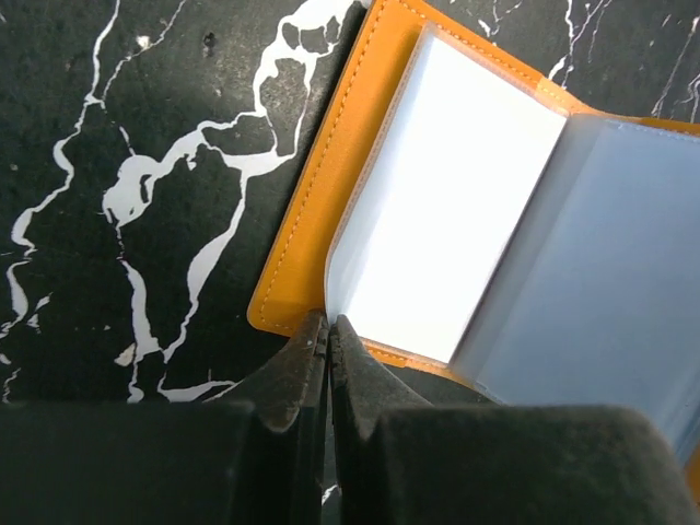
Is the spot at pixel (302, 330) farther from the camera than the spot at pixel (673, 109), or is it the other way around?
the spot at pixel (673, 109)
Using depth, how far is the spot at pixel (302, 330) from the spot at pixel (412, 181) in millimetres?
57 mm
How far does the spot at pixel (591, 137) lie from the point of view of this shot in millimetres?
153 mm
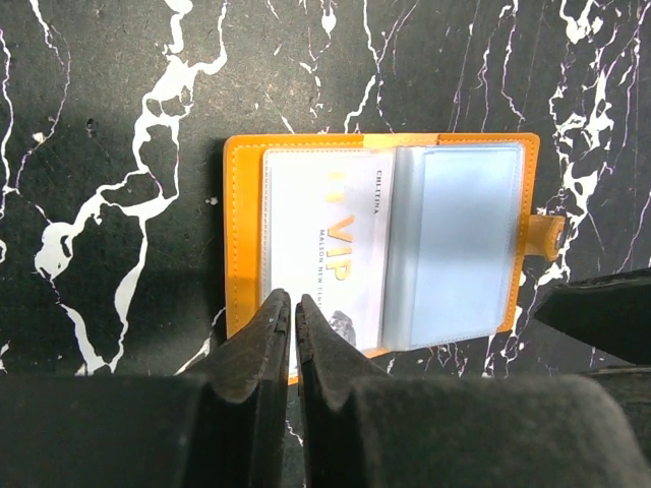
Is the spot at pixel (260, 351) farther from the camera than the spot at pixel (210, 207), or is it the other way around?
the spot at pixel (210, 207)
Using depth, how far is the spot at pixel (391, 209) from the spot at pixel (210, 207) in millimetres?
75 mm
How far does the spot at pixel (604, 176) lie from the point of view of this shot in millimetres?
257 mm
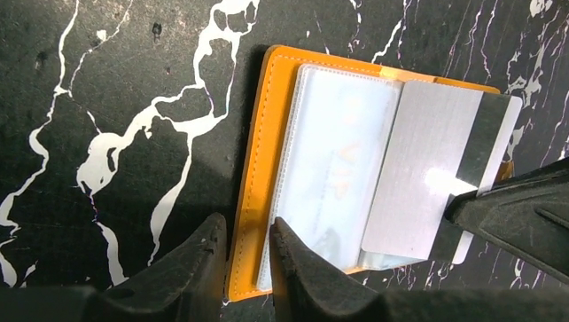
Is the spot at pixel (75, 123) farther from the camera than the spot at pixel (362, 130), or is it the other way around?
the spot at pixel (362, 130)
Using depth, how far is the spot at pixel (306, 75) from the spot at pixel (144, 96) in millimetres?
58 mm
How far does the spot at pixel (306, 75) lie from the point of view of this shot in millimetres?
143 mm
